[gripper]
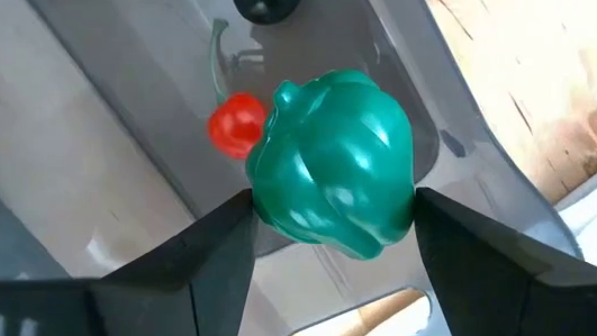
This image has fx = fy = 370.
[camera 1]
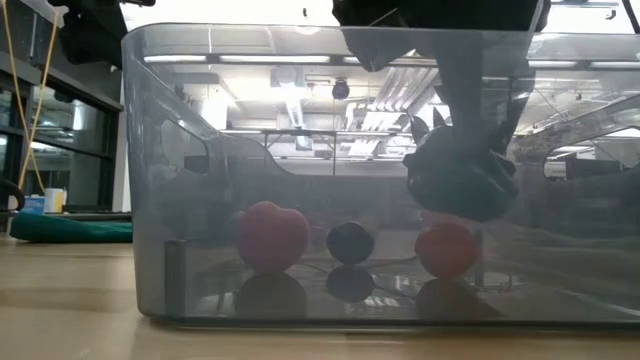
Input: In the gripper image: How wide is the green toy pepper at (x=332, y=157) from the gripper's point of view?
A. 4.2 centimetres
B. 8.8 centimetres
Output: A. 4.2 centimetres
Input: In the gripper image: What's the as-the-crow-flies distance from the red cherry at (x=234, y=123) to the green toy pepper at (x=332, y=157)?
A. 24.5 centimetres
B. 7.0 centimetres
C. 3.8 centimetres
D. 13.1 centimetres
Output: B. 7.0 centimetres
